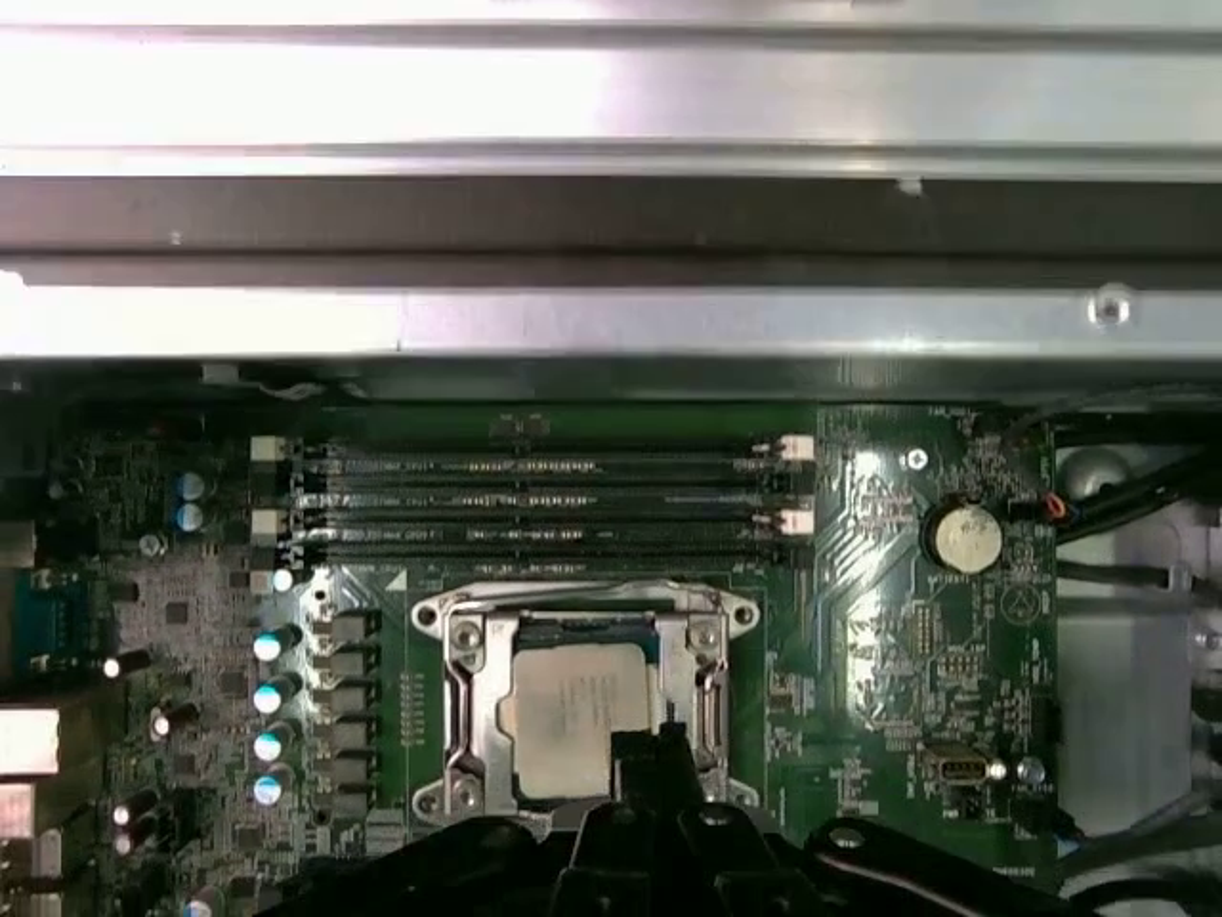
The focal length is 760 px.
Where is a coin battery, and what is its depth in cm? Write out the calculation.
Pixel: (965, 537)
Edges: (923, 538), (1003, 538)
Span in the image = 1003 - 923 = 80 px
True span: about 2.3 cm
Distance from the camera = focal length * true span / span in the image = 760 * 2.3 / 80 = 21.8 cm
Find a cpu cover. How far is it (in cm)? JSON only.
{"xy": [463, 673], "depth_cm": 22.0}
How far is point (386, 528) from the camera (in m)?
0.223
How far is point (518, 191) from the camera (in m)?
0.076
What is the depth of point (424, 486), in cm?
22.4
